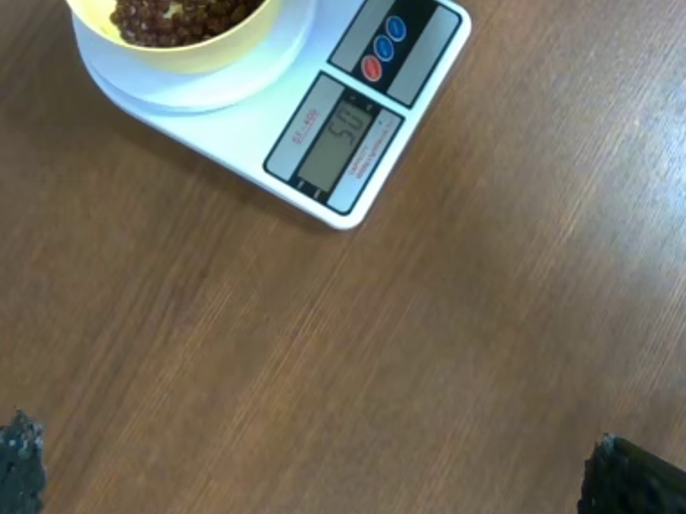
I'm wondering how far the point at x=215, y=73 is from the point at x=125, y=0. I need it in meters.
0.067 meters

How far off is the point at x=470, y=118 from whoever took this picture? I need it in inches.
13.8 inches

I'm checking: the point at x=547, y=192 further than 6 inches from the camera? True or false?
true

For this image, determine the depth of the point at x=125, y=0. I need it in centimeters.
32.2 centimeters

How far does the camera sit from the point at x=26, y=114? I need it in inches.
14.2 inches

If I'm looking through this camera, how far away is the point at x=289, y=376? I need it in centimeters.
32.3 centimeters

